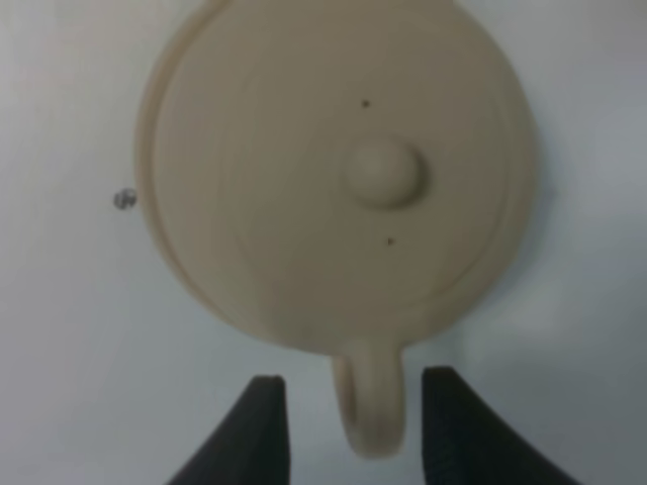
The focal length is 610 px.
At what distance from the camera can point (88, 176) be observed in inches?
6.62

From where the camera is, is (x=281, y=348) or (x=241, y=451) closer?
(x=241, y=451)

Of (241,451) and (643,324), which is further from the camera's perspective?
(643,324)

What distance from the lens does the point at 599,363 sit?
0.194 meters

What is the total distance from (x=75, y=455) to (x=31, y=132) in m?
0.092

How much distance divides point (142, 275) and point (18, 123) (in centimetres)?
5.1

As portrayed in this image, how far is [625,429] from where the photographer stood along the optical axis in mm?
198

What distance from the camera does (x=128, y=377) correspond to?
0.582 feet

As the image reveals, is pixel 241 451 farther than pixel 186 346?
No

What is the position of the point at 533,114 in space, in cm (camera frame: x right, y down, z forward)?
(6.2, -3.9, 18.1)

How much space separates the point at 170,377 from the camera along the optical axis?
17.9cm

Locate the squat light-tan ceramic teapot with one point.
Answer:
[302, 182]

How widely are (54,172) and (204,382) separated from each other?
72 millimetres

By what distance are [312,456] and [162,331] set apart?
59 mm

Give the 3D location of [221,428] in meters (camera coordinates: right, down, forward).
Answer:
(-0.015, 0.028, 0.095)

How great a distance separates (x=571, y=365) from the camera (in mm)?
193

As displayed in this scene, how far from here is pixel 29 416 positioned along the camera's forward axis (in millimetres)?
176

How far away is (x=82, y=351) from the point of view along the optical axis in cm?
17.5
